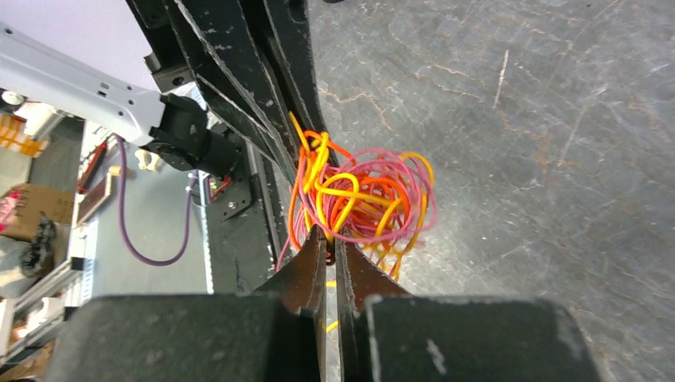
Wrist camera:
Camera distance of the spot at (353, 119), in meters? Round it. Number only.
0.46

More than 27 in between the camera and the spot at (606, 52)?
No.

